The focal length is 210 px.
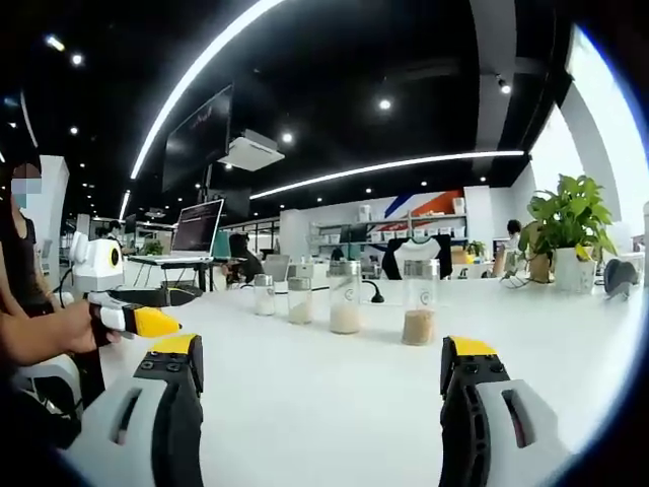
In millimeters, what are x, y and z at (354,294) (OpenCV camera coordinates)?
(51, 82, 331)

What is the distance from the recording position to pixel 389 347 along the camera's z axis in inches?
10.18

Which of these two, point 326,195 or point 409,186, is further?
point 326,195

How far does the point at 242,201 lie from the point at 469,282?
77.70 inches

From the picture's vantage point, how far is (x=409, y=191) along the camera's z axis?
5.123m

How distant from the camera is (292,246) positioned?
5.903 meters

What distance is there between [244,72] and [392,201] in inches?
179.13

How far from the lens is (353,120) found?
2.908m

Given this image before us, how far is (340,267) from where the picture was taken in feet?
1.098

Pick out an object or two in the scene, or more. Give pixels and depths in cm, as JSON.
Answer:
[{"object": "laptop", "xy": [199, 225], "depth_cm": 80.2}]

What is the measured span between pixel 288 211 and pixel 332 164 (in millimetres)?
2198

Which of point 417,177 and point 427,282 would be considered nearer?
point 427,282

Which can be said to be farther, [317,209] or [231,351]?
[317,209]

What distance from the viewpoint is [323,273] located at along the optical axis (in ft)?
12.270

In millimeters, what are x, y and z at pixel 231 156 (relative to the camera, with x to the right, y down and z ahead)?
(-1468, -1393, 3043)

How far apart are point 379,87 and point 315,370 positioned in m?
2.975

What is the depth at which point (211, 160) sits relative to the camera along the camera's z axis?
0.699 metres

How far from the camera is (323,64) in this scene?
6.004 feet
